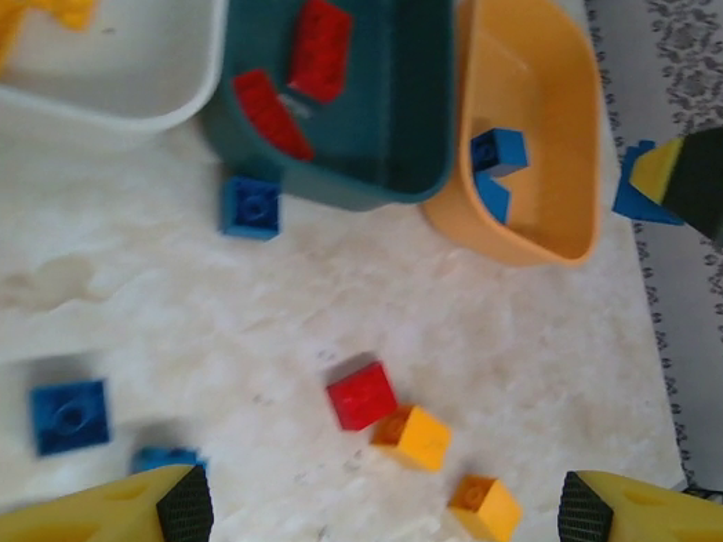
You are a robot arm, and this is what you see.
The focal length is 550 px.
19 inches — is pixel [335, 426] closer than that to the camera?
yep
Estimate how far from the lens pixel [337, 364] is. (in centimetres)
about 36.6 centimetres
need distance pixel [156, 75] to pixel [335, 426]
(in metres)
about 0.244 metres
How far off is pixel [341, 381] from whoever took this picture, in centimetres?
about 35.9 centimetres
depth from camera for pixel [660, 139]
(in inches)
about 26.6 inches
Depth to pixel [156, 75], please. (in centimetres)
about 33.1 centimetres
